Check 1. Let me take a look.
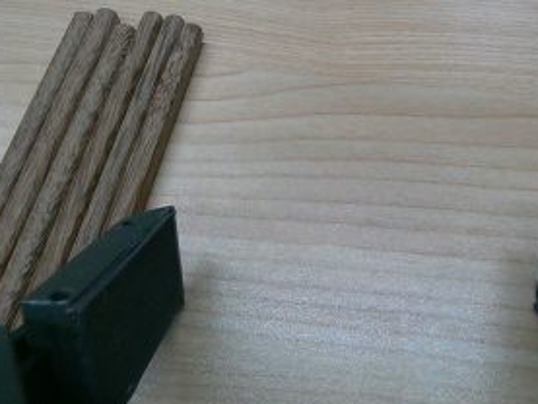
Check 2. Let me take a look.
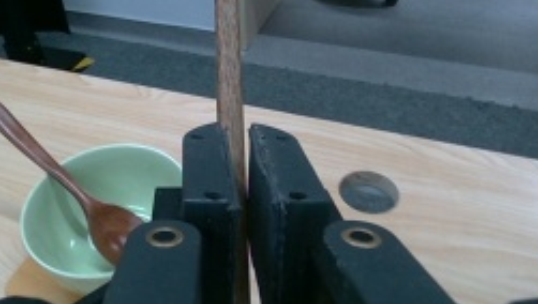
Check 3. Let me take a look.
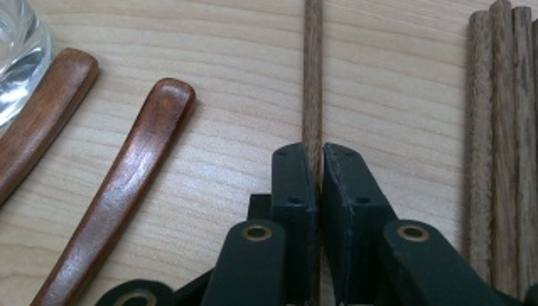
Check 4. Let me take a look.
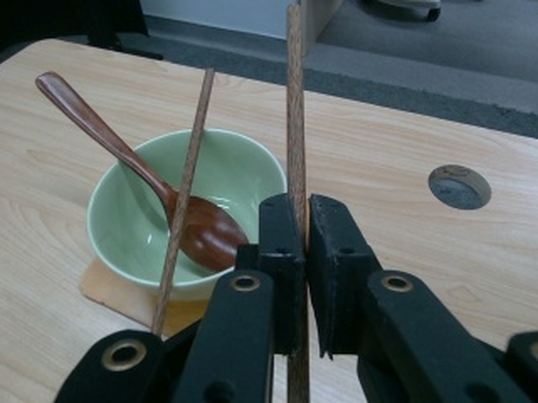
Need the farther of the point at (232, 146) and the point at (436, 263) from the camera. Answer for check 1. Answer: The point at (232, 146).
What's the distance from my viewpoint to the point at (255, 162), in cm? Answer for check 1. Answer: Approx. 12 cm.
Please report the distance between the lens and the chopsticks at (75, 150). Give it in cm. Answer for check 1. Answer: Approx. 12 cm.
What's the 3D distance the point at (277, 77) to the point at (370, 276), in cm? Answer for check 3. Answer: Approx. 8 cm.
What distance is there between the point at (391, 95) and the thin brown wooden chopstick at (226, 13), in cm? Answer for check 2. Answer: Approx. 144 cm.
